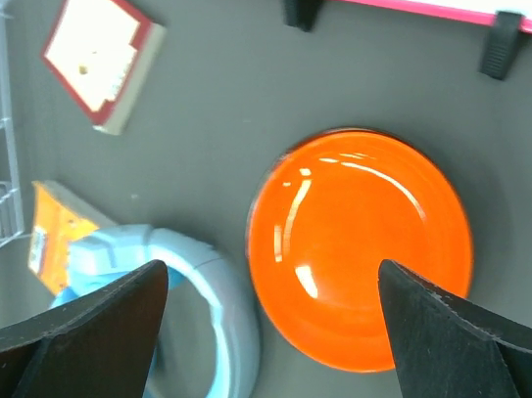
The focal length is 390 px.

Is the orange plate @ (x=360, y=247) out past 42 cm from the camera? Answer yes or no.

No.

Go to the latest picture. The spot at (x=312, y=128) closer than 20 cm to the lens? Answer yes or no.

No.

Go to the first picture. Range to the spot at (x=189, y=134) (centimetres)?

37.4

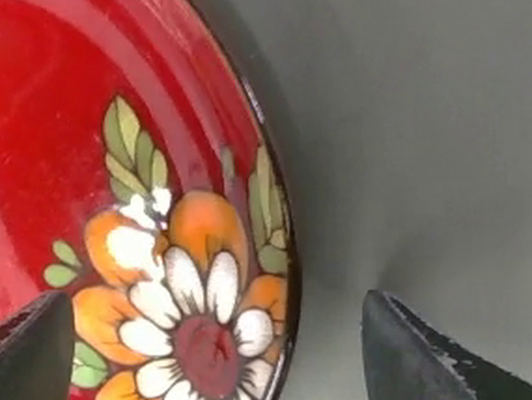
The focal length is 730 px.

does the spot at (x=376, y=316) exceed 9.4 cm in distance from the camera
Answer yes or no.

Yes.

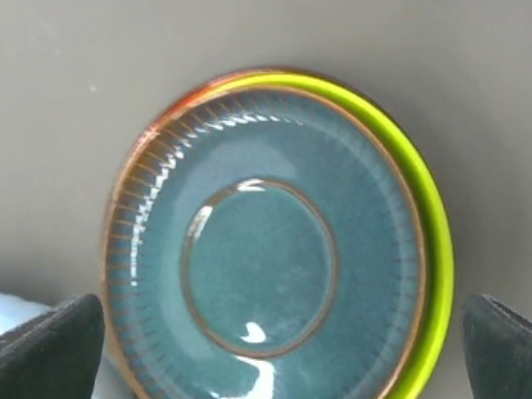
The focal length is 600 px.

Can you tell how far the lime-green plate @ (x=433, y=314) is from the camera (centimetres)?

20.5

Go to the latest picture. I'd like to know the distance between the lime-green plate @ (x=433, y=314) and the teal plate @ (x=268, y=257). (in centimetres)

6.7

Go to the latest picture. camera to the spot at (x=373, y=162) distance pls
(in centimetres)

21.1

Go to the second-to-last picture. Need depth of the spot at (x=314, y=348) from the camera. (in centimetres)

16.3

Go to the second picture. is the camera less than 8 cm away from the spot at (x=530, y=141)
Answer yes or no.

No.

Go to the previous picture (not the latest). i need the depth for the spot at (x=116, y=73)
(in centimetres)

14.7

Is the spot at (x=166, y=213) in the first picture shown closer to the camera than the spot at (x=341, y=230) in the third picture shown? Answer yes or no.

No.

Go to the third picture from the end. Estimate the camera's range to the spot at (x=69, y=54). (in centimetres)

49.0

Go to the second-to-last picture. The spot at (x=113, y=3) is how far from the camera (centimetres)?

13.9

